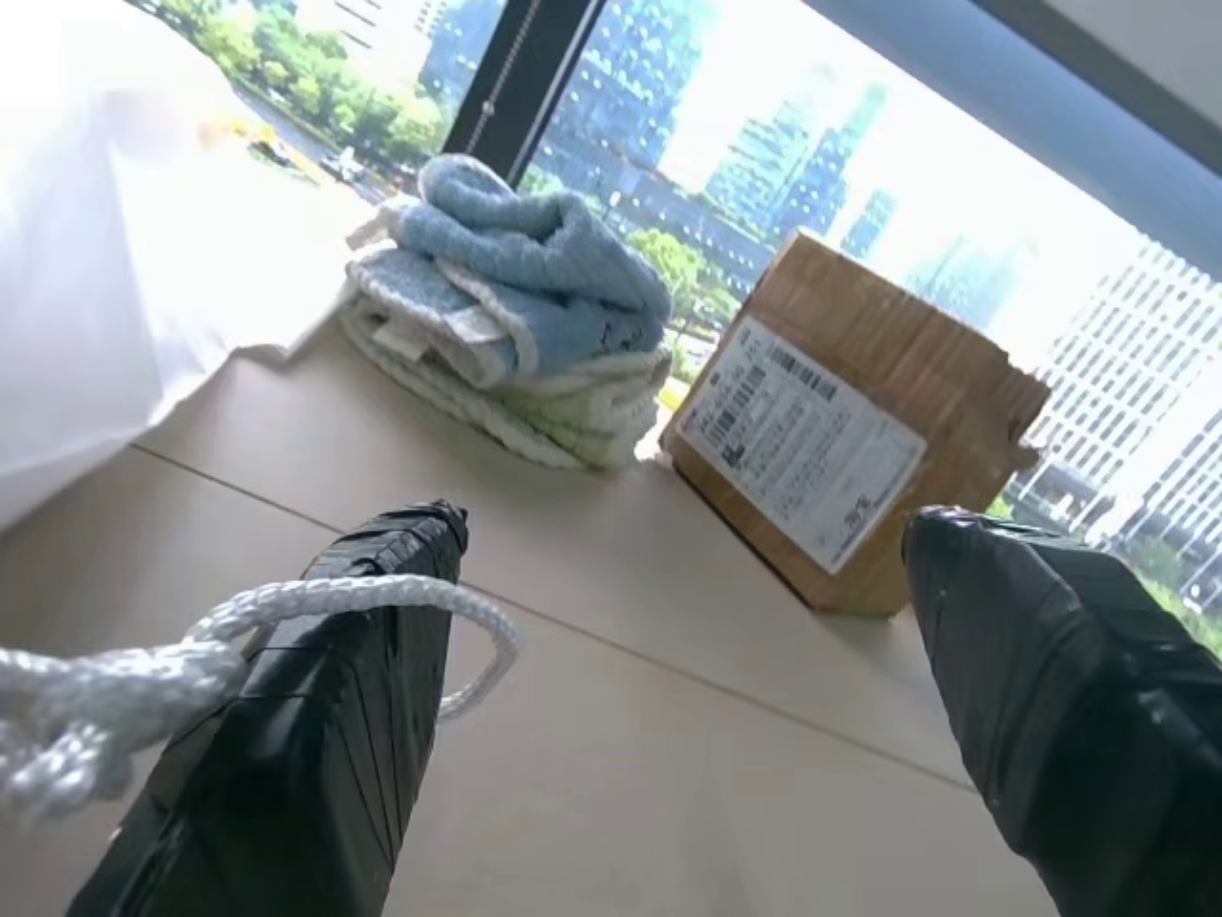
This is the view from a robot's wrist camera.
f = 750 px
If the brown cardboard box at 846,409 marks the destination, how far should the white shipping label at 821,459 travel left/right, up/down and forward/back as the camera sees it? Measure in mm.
right 10 millimetres; up 22 millimetres; back 4 millimetres

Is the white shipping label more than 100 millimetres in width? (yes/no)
no

